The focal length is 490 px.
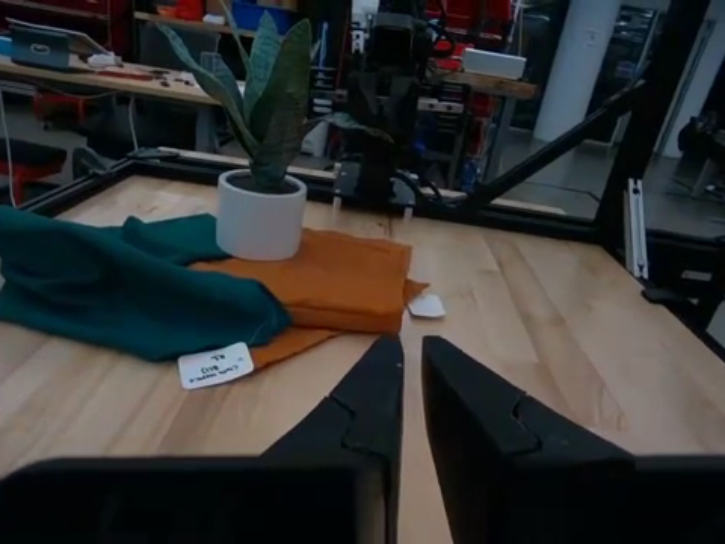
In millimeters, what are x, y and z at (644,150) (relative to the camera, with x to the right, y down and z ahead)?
(410, -177, 704)

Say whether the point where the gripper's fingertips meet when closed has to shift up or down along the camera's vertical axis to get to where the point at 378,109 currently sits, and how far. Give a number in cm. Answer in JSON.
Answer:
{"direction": "up", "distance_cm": 18.9}

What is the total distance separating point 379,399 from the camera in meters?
0.074

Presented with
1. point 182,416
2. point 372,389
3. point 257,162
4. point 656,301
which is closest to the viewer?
point 372,389

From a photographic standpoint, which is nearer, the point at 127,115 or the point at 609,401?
the point at 609,401

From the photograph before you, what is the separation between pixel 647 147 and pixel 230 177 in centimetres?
58.7

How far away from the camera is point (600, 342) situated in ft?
1.586

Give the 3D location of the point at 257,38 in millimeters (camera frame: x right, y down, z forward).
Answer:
(-111, -245, 515)

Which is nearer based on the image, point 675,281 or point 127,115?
point 675,281

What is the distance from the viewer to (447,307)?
0.503m

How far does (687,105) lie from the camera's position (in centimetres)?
513.0

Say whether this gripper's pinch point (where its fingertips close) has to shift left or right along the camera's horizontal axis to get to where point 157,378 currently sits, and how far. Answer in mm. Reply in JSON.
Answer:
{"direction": "left", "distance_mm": 156}

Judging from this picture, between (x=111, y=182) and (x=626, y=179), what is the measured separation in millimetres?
756

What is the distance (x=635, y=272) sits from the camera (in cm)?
67.6

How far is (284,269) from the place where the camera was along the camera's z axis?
50.4cm

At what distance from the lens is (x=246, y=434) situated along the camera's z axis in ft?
1.015

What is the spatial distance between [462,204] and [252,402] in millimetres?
516

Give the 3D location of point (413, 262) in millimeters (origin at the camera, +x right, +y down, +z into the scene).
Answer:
(62, -12, 598)

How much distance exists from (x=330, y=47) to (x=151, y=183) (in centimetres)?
433.5

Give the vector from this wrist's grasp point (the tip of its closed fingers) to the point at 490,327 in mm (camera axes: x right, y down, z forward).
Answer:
(114, 34, 370)

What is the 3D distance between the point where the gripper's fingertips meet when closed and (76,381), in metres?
0.305

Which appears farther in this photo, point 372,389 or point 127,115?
point 127,115

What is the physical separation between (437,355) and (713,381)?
18.77 inches

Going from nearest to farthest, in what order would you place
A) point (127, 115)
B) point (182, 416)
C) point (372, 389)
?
1. point (372, 389)
2. point (182, 416)
3. point (127, 115)

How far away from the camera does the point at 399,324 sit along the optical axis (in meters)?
0.429

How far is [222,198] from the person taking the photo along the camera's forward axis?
1.715ft

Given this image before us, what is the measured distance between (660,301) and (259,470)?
67.3cm
